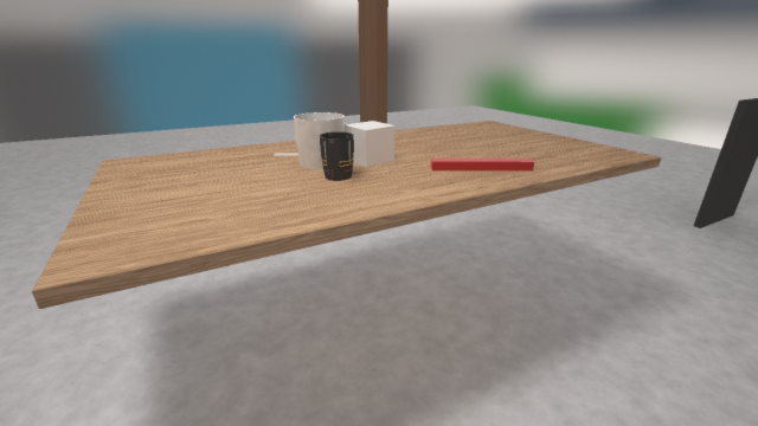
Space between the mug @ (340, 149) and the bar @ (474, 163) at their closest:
20 centimetres
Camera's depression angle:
23°
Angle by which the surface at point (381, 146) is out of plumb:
0°
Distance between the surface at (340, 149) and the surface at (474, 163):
34 centimetres
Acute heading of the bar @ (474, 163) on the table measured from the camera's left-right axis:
0°
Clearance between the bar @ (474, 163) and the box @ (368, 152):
11 centimetres
